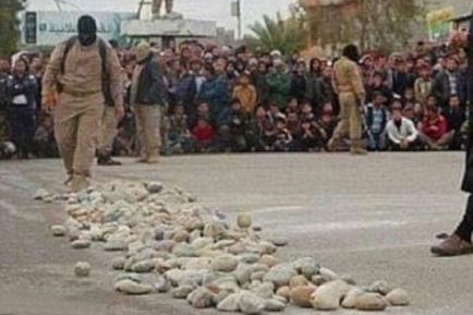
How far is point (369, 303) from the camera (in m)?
7.582
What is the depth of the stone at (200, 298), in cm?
783.6
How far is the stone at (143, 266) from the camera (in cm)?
906.2
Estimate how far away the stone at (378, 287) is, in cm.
786.5
